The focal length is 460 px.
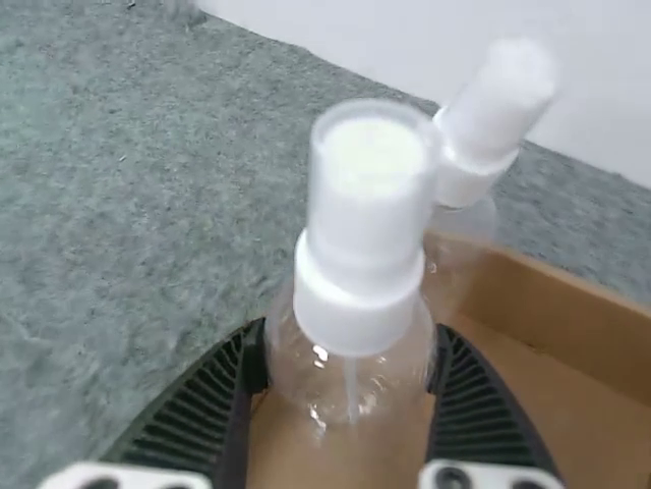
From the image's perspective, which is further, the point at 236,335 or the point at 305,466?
the point at 305,466

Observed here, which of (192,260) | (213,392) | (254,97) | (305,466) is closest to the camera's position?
(213,392)

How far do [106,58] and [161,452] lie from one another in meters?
0.35

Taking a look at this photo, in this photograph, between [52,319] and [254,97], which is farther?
[254,97]

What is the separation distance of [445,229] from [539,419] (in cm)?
11.6

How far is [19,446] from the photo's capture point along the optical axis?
7.30 inches

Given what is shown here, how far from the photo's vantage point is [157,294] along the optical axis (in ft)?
0.76

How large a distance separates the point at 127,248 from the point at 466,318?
0.594 ft

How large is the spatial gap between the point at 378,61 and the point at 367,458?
27.1 cm

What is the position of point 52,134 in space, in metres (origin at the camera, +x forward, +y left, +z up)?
(0.296, 0.183, 0.072)

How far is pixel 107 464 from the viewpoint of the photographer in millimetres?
75

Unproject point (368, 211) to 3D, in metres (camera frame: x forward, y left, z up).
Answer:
(0.070, -0.005, 0.005)

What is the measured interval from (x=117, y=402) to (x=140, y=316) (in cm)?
4.2

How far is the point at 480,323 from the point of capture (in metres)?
0.23

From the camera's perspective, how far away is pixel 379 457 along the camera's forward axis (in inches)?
7.48

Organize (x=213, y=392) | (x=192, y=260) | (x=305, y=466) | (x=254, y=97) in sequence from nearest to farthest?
(x=213, y=392), (x=305, y=466), (x=192, y=260), (x=254, y=97)

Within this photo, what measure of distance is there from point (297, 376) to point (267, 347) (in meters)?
0.01

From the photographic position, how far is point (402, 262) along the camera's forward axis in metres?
0.08

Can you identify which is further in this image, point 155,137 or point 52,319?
point 155,137

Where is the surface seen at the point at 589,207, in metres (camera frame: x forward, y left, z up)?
(0.285, -0.156, 0.024)

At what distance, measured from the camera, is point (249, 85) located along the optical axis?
1.103 ft

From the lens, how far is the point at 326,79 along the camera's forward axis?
0.35m

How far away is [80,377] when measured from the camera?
204 millimetres
